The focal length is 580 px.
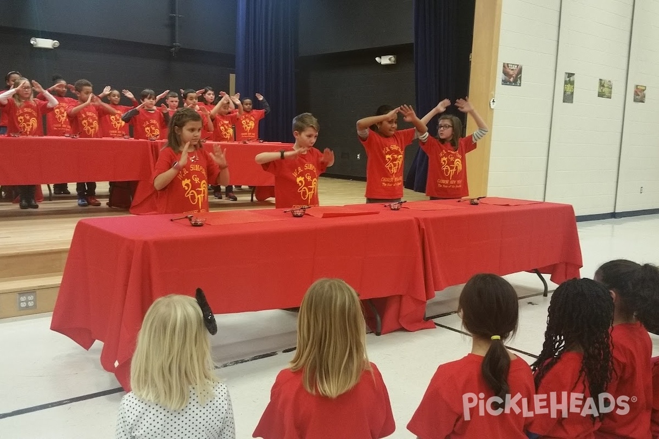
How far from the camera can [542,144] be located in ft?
24.0

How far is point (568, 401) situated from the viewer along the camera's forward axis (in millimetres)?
1670

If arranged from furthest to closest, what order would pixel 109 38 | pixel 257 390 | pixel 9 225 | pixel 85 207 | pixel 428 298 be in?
1. pixel 109 38
2. pixel 85 207
3. pixel 9 225
4. pixel 428 298
5. pixel 257 390

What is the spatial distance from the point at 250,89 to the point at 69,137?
216 inches

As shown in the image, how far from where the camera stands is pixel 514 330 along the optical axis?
1.64 m

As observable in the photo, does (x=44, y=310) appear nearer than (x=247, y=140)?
Yes

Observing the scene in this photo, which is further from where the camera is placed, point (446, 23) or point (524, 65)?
point (446, 23)

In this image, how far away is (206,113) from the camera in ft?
23.4

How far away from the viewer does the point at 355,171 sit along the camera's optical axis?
11.4 metres

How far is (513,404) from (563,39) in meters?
6.77

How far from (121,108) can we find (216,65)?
3.81 meters

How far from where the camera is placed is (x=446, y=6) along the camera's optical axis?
8.14 metres

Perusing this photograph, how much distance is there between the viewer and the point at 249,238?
8.58 ft

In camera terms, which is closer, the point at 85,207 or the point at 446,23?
the point at 85,207

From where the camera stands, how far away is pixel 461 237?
346 centimetres

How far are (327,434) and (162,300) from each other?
0.53m

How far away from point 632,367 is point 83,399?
6.80ft

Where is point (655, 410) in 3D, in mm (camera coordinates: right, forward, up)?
(1106, 1965, -650)

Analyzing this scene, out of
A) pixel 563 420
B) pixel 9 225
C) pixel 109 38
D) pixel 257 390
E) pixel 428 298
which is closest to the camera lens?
pixel 563 420

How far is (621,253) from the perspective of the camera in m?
5.74

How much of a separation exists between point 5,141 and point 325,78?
764cm

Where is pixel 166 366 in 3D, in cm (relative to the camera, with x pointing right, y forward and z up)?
(-38, 134, -34)

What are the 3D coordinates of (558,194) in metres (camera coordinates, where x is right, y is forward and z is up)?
(3.03, 7.67, 0.33)
